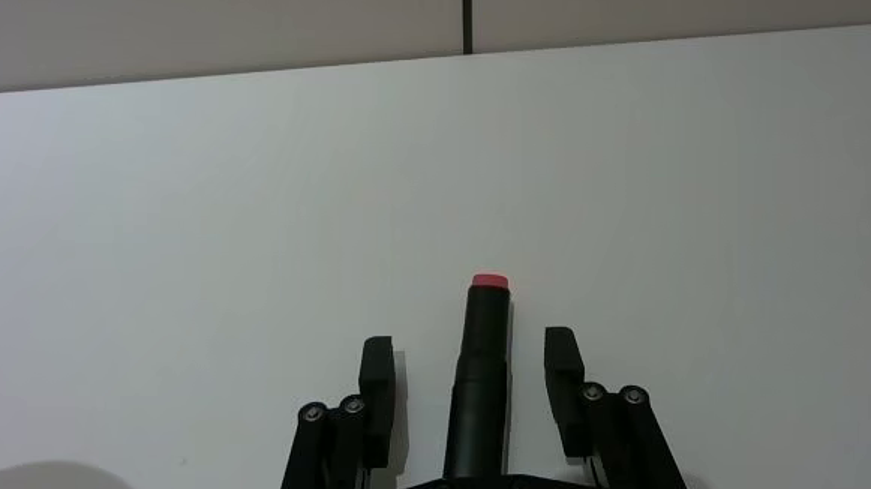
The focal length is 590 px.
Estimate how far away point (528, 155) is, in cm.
24.2
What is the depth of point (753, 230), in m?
0.22
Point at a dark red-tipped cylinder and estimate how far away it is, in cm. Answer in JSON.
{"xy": [483, 338], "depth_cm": 16.9}
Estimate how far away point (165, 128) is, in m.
0.26
